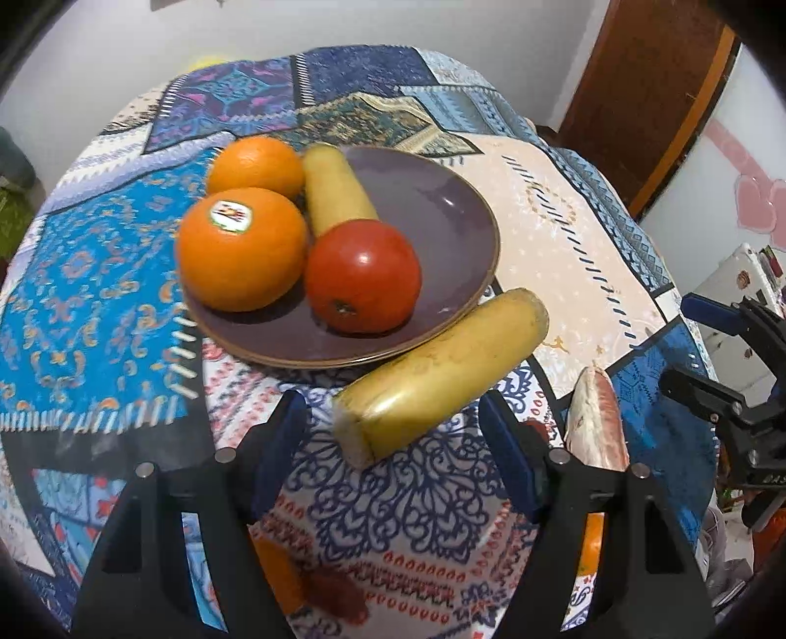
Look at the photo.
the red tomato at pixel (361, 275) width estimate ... 4.7 centimeters.
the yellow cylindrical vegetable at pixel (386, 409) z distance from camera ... 10.6 centimeters.
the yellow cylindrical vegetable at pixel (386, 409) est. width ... 3.1 centimeters.
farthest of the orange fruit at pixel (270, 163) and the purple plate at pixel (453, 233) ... The purple plate.
